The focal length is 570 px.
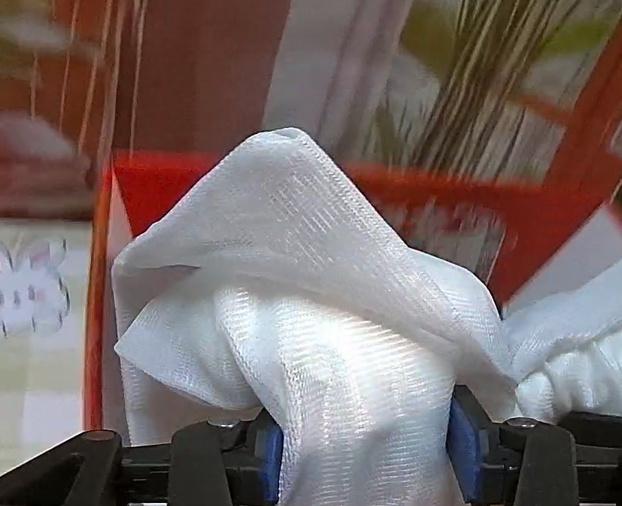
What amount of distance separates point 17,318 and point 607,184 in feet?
1.84

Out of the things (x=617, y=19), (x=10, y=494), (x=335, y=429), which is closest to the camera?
(x=10, y=494)

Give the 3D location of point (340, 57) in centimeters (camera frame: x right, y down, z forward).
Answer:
(2.2, -15.6, 43.1)

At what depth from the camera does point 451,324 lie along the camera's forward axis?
120 mm

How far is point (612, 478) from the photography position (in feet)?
0.26

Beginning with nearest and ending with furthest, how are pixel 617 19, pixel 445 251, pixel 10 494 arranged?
pixel 10 494, pixel 445 251, pixel 617 19

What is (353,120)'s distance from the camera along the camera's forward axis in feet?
1.55

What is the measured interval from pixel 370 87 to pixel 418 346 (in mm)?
366

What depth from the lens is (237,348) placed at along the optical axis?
0.393 feet

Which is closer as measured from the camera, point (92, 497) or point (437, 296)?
point (92, 497)

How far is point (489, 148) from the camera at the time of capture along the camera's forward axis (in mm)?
504

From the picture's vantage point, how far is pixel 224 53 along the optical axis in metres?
0.42

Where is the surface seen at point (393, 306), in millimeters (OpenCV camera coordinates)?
(18, 12, 120)

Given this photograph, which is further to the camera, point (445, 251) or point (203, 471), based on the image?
point (445, 251)

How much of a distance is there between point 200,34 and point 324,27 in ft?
0.32

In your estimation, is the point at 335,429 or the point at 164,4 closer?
the point at 335,429

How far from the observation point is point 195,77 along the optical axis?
16.84 inches

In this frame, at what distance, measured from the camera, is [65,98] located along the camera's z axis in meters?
0.42

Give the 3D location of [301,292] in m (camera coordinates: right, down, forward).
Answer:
(-0.002, 0.009, 0.123)

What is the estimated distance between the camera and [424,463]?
0.12 m

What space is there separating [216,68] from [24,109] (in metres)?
0.17

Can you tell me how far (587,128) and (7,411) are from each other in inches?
20.99

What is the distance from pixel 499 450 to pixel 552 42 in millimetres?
434
